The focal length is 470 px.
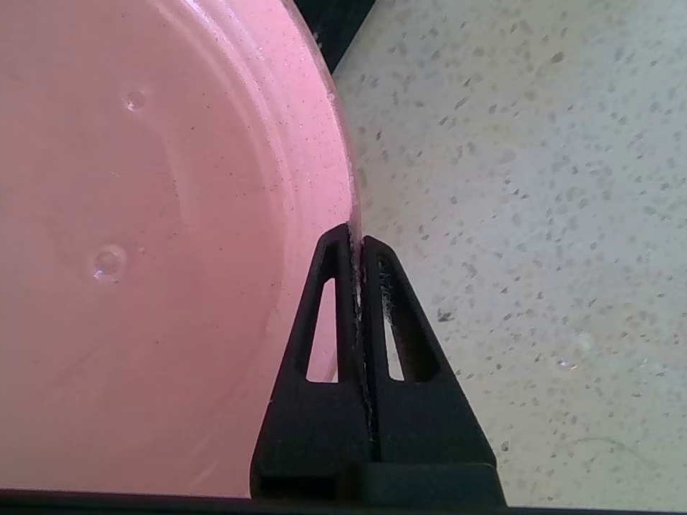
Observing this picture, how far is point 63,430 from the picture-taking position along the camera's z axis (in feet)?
0.481

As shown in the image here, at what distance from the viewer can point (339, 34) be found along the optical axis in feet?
0.468

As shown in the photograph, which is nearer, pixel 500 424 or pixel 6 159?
pixel 6 159

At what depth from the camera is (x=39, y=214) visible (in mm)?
138

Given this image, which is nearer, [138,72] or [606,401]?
[138,72]

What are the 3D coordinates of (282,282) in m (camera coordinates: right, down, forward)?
(-0.020, 0.008, 0.153)

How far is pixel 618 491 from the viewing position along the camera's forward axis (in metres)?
0.203

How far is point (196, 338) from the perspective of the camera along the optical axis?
0.154 meters

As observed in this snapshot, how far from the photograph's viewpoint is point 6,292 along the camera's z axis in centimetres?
14.0

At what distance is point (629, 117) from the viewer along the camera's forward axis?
0.572 ft

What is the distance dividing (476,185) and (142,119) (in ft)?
0.361

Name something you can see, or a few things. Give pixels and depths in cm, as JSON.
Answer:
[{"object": "pink plate", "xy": [61, 214], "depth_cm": 14.0}]

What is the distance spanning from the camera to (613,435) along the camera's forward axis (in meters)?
0.197

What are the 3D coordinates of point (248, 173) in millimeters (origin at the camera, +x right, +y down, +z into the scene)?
(-31, -27, 148)

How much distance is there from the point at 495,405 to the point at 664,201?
100mm

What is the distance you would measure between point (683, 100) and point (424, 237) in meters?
0.111

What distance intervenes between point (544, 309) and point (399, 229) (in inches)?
2.59
